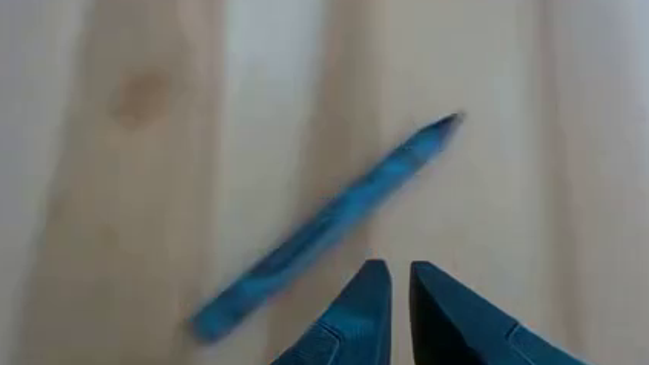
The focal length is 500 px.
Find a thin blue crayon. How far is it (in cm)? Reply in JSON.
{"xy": [327, 226], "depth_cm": 11.0}
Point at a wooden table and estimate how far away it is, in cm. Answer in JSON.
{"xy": [57, 160], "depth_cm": 10.9}
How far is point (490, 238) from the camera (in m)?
0.114
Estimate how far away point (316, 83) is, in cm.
12.0
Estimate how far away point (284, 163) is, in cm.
11.4
